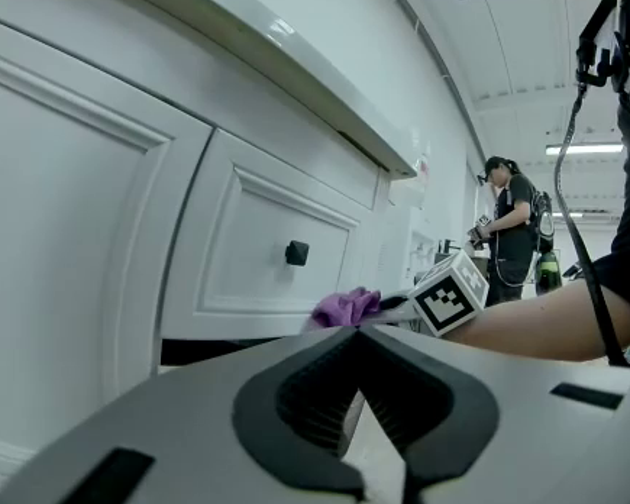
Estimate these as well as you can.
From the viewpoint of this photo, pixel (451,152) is 1925 millimetres away.
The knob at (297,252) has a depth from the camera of 279 millimetres.
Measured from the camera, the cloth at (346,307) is 318 millimetres away.
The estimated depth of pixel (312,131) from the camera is 285 millimetres.
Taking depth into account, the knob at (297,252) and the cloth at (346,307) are 113 millimetres apart.
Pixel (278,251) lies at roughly 284 millimetres from the camera.
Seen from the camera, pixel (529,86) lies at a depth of 1377 millimetres.
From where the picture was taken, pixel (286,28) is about 181 millimetres away.
